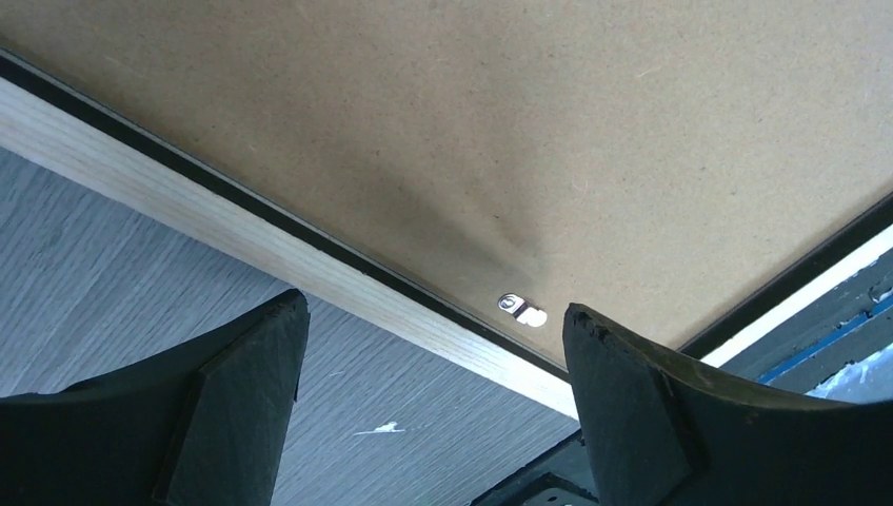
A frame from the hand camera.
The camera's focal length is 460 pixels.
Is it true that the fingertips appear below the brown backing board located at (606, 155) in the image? yes
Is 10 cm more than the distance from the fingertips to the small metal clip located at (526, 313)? yes
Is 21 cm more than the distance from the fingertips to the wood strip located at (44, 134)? yes
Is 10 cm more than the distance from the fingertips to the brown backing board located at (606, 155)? yes
